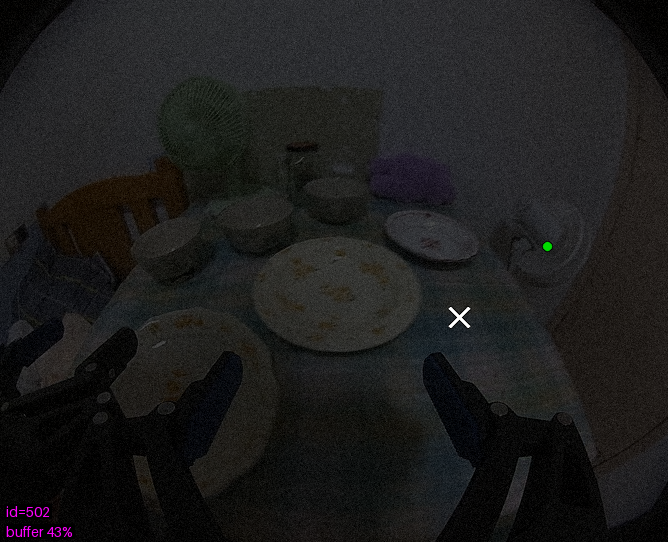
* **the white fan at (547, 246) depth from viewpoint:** 54 cm
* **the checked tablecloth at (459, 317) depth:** 31 cm
